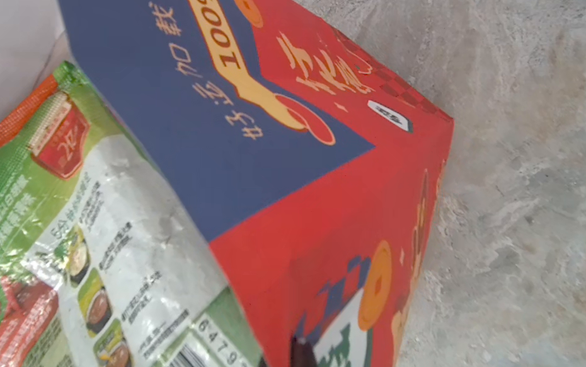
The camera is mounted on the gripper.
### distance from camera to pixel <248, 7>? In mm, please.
145 millimeters.

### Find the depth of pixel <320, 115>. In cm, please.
13.4 centimeters.

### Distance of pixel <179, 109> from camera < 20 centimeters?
Yes.

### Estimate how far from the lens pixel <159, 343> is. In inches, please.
5.1 inches.

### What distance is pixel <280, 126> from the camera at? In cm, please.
11.3 centimeters.

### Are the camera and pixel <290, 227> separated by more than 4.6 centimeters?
Yes.

